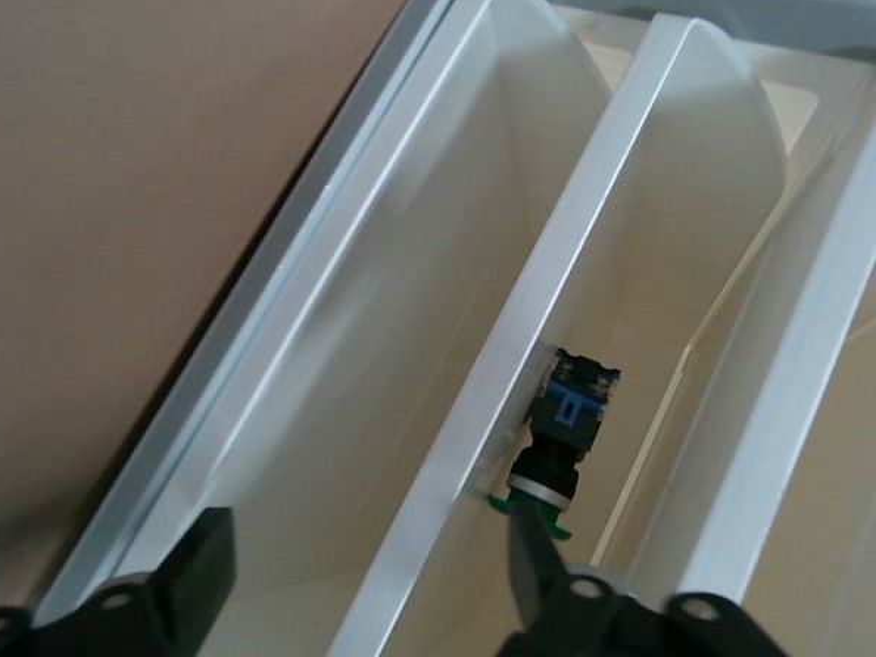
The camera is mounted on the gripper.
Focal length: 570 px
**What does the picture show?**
A white divided bin holds a black, blue and green switch-like part, with two dark gripper fingers at the bottom edge and a brown surface to the left.

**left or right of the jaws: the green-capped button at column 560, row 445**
To bring the tool in line with the green-capped button at column 560, row 445, nudge it right.

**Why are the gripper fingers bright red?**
The gripper fingers are actually black, not red.

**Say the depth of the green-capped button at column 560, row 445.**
The green-capped button at column 560, row 445 appears at a camera distance of 255 millimeters.

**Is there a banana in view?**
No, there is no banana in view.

